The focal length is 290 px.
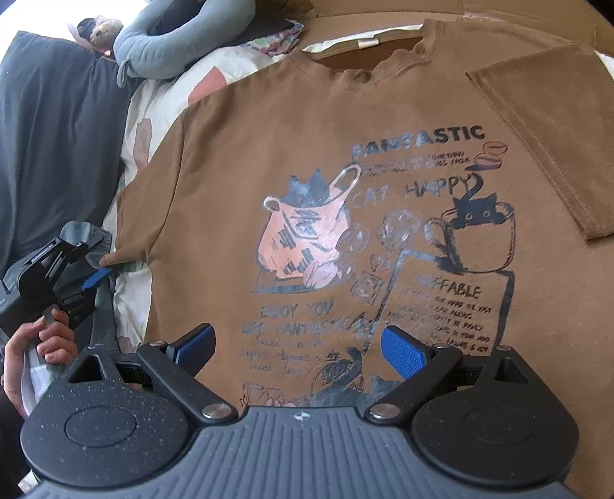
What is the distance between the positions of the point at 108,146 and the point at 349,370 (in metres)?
0.582

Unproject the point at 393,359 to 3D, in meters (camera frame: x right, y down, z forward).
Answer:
(0.038, 0.047, 0.114)

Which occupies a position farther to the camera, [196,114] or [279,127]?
[196,114]

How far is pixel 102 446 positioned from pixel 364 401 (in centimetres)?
16.1

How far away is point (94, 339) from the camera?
31.3 centimetres

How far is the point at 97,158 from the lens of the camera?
0.439 meters

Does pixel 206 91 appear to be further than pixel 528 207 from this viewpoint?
Yes

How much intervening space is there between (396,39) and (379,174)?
208 millimetres

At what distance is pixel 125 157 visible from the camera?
472mm

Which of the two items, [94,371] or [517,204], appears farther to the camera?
[517,204]

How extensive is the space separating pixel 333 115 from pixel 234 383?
26.5 cm

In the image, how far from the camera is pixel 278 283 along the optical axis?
0.229 meters

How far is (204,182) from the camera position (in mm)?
324

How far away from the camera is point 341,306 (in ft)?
0.643

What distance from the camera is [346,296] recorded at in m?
0.197

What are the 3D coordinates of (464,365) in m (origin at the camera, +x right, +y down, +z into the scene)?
(0.051, 0.037, 0.077)

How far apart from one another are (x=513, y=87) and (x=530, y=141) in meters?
0.067

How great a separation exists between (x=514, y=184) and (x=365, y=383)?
172 millimetres

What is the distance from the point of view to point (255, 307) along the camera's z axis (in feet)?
0.760

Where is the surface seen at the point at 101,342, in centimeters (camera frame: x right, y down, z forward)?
(-29.2, 12.9, 31.3)

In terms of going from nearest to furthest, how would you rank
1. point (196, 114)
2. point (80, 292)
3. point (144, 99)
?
1. point (80, 292)
2. point (196, 114)
3. point (144, 99)

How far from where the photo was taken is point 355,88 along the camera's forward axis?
0.265 meters

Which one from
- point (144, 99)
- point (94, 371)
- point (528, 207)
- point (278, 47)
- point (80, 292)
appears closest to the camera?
point (94, 371)
